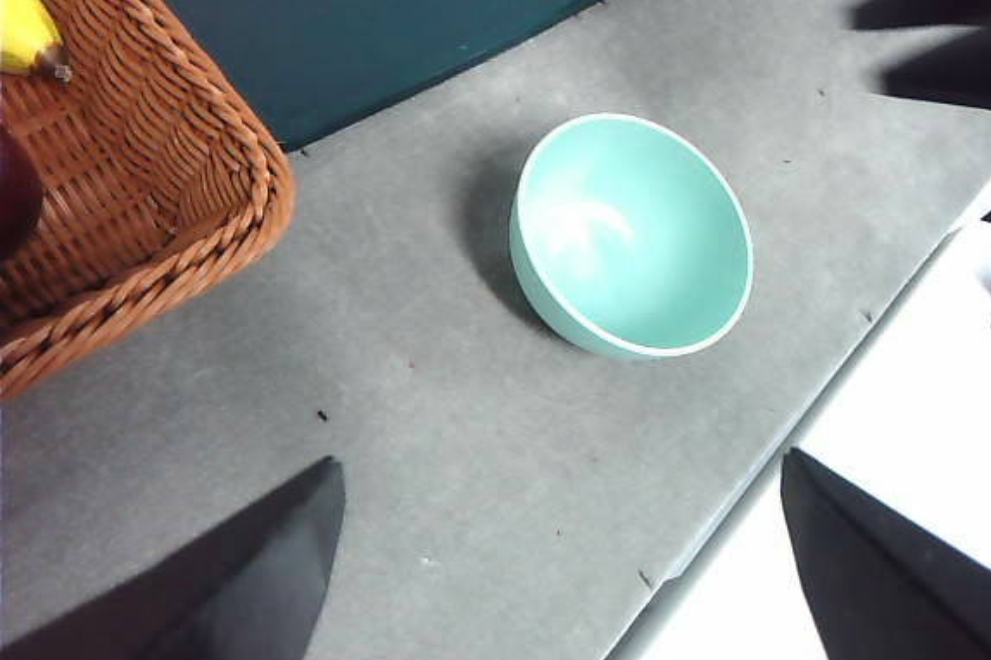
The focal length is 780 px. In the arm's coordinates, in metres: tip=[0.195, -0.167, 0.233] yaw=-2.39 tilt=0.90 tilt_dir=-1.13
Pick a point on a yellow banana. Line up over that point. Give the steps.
Yellow banana: at (31, 50)
Where the gripper would land: (371, 609)
Error right in the picture ≈ -0.149 m
Error up in the picture ≈ 0.176 m
Picture right, in the arm's axes = (cos(yaw), sin(yaw)) = (cos(-2.39), sin(-2.39)) = (-0.731, -0.683)
Picture up, in the arm's axes = (-sin(yaw), cos(yaw)) = (0.683, -0.731)
Move = error right · picture right + error up · picture up = -0.149 · (-0.731, -0.683) + 0.176 · (0.683, -0.731) = (0.229, -0.027) m
New position = tip + move = (0.195, -0.167) + (0.229, -0.027) = (0.424, -0.194) m
Distance to move = √(0.229² + (-0.027)²) = 0.231 m
Lined up before the move (within 0.02 m)? 0.231 ≥ 0.02, so no
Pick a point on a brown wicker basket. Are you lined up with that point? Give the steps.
Brown wicker basket: at (170, 189)
Where the gripper would land: (371, 609)
Error right in the picture ≈ -0.100 m
Error up in the picture ≈ 0.148 m
Picture right, in the arm's axes = (cos(yaw), sin(yaw)) = (cos(-2.39), sin(-2.39)) = (-0.731, -0.683)
Picture up, in the arm's axes = (-sin(yaw), cos(yaw)) = (0.683, -0.731)
Move = error right · picture right + error up · picture up = -0.100 · (-0.731, -0.683) + 0.148 · (0.683, -0.731) = (0.174, -0.040) m
New position = tip + move = (0.195, -0.167) + (0.174, -0.040) = (0.369, -0.207) m
Distance to move = √(0.174² + (-0.040)²) = 0.179 m
Lined up (within 0.02 m)? 0.179 ≥ 0.02, so no
